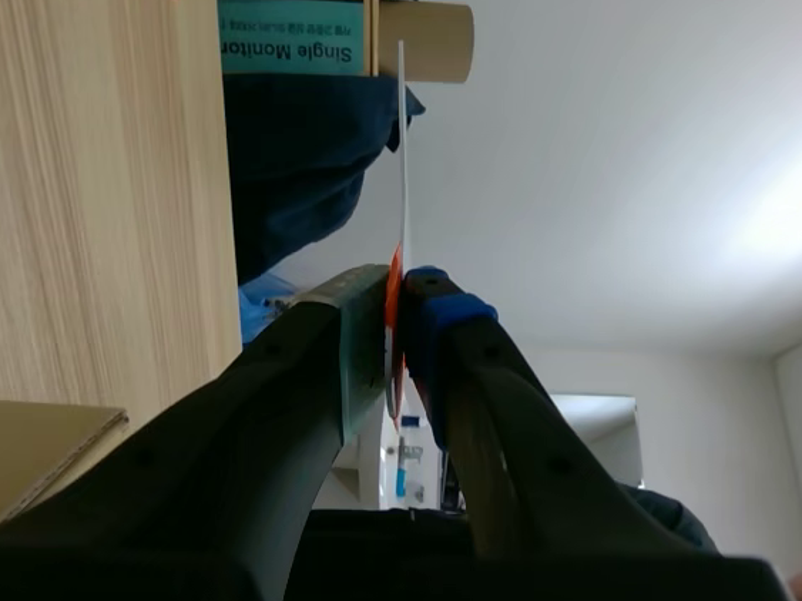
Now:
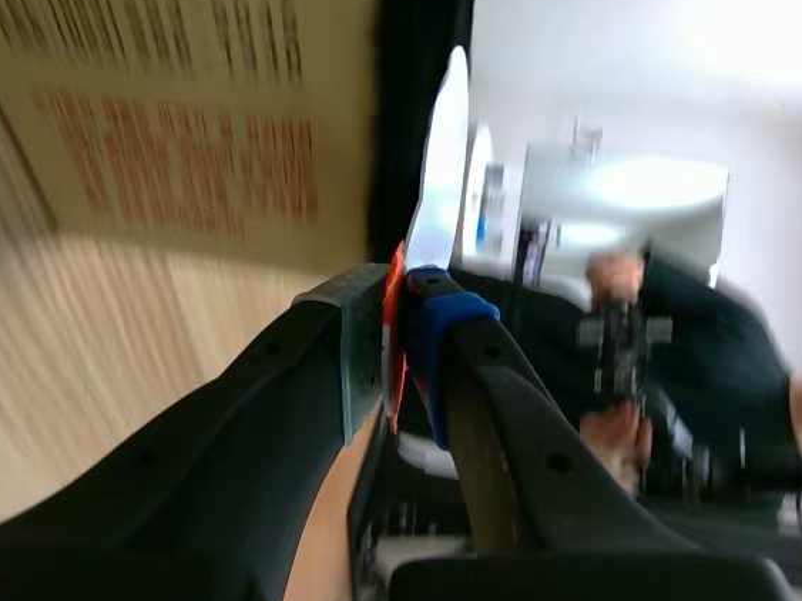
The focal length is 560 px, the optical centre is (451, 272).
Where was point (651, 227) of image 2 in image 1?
hidden
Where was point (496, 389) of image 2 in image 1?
on the gripper
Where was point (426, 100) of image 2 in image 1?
moved
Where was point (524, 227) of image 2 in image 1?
[449, 467]
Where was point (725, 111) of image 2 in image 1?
[621, 339]
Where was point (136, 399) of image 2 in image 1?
out of view
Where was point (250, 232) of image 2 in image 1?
out of view
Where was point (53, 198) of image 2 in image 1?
out of view
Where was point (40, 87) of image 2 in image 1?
out of view
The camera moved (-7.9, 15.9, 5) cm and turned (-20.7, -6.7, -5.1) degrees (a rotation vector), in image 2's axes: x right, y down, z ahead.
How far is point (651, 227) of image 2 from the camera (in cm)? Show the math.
In image 1: hidden, so can't triangulate
Depth ≈ 256.3 cm
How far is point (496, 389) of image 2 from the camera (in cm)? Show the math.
In image 1: it moves with the camera, so can't triangulate
Depth ≈ 8.1 cm
